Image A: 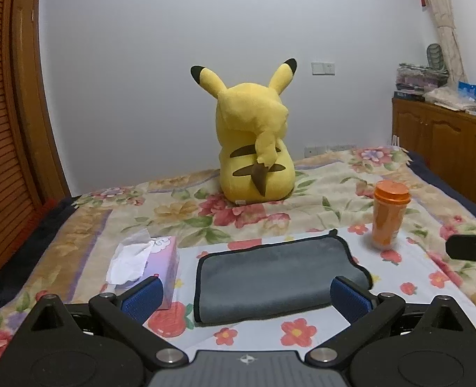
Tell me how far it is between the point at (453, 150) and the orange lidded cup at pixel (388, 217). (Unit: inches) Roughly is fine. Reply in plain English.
The orange lidded cup at pixel (388, 217) lies at a distance from the point at (453, 150) of about 49 in.

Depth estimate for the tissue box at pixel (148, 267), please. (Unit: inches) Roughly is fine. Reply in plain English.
Along the camera's viewing axis, the tissue box at pixel (148, 267) is 17 in out.

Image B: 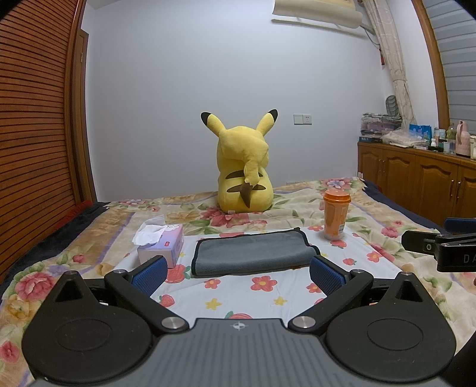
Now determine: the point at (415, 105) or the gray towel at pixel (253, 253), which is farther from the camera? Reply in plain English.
Between the point at (415, 105) and the gray towel at pixel (253, 253), the object deeper in the scene is the point at (415, 105).

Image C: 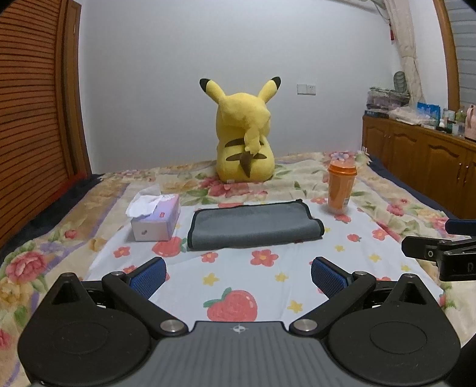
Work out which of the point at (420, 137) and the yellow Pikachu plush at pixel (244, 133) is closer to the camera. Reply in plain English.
From the camera's viewpoint, the closer of the point at (420, 137) and the yellow Pikachu plush at pixel (244, 133) is the yellow Pikachu plush at pixel (244, 133).

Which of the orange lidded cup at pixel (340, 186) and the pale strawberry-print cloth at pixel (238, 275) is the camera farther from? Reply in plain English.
Looking at the orange lidded cup at pixel (340, 186) and the pale strawberry-print cloth at pixel (238, 275), the one further back is the orange lidded cup.

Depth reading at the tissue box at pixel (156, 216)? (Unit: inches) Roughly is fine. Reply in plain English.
From the viewpoint of this photo, the tissue box at pixel (156, 216) is 19 in away.

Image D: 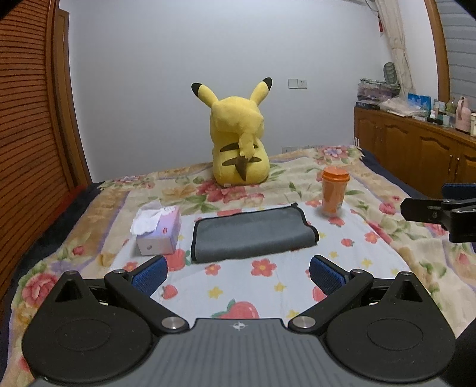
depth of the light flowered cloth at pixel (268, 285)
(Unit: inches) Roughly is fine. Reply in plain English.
The light flowered cloth at pixel (268, 285) appears at a camera distance of 16 in.

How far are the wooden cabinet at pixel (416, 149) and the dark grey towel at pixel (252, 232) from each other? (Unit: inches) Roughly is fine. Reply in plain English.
The vector from the wooden cabinet at pixel (416, 149) to the dark grey towel at pixel (252, 232) has a length of 54 in.

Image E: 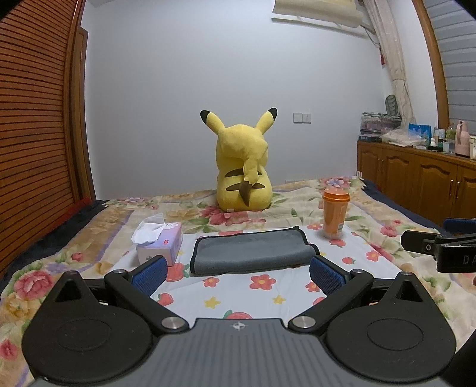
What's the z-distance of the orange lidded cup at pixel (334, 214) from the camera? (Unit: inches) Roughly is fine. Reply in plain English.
From where the picture was taken, the orange lidded cup at pixel (334, 214) is about 23 in away.

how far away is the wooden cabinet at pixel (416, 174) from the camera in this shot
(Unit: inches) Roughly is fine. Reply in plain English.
The z-distance from the camera to the wooden cabinet at pixel (416, 174) is 46 in.

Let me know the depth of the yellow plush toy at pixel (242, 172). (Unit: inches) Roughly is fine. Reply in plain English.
Measured from the camera, the yellow plush toy at pixel (242, 172) is 34 in away.

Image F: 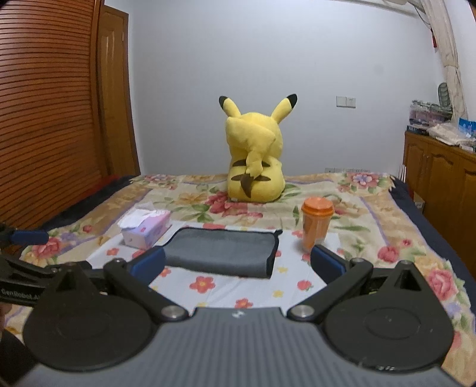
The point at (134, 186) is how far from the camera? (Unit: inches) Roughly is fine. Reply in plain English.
The point at (134, 186) is at a depth of 41 in.

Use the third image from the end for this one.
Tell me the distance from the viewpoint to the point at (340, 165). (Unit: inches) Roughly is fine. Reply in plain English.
The point at (340, 165) has a depth from the camera of 41 in.

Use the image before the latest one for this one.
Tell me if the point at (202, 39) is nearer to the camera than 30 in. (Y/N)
N

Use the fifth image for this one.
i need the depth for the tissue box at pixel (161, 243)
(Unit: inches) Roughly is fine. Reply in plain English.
From where the picture was taken, the tissue box at pixel (161, 243) is about 20 in away.

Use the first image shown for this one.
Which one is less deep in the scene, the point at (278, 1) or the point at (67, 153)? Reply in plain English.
For the point at (278, 1) versus the point at (67, 153), closer to the camera is the point at (278, 1).

